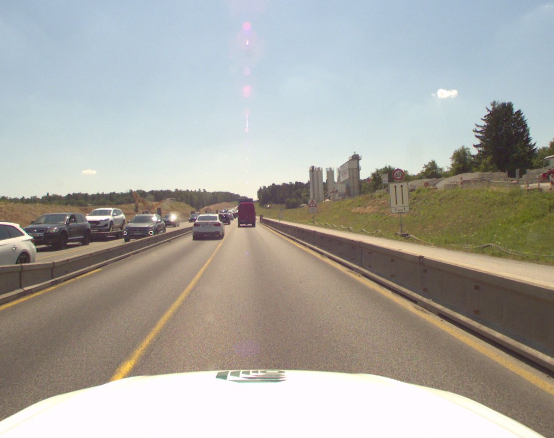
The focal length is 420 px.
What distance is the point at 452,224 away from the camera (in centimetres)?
2892

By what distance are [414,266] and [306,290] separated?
2.07 meters

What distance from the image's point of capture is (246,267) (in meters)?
12.0

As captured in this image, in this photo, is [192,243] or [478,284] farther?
[192,243]

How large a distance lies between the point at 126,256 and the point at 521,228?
19011mm

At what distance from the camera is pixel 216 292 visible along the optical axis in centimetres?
819

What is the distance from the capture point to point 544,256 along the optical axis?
51.2 ft

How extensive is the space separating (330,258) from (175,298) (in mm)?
7313

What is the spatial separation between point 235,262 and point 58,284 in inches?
213

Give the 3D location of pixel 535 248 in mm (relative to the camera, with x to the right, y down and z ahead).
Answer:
(10328, 1139, 17997)

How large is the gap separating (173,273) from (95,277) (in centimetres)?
189

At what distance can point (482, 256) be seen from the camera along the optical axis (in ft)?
50.3

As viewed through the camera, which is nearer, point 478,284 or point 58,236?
point 478,284

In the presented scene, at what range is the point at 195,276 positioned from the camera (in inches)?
400

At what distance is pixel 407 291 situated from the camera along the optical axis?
24.7 feet

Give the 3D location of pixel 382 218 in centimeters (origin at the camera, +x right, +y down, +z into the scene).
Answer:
(992, -6, 4156)

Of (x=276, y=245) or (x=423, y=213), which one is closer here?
(x=276, y=245)

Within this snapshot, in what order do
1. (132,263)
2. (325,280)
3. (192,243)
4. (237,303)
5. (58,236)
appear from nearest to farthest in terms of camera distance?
1. (237,303)
2. (325,280)
3. (132,263)
4. (58,236)
5. (192,243)

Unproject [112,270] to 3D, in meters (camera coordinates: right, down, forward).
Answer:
(-4.51, 1.39, 11.25)

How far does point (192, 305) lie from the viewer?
6951 mm

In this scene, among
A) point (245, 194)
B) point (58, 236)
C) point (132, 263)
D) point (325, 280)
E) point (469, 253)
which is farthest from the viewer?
point (245, 194)

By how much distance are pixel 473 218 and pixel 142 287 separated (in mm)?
24811

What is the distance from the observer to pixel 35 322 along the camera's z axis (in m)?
5.89
